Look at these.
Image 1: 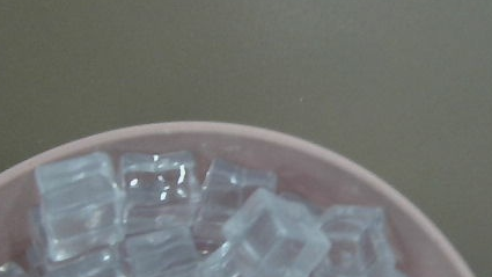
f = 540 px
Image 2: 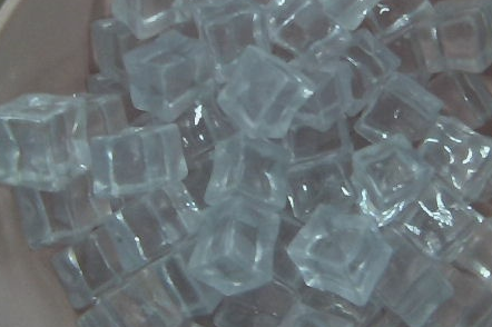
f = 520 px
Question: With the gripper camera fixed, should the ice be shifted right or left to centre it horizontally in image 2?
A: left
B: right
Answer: A

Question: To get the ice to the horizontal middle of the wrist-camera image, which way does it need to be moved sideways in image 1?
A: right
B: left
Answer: A

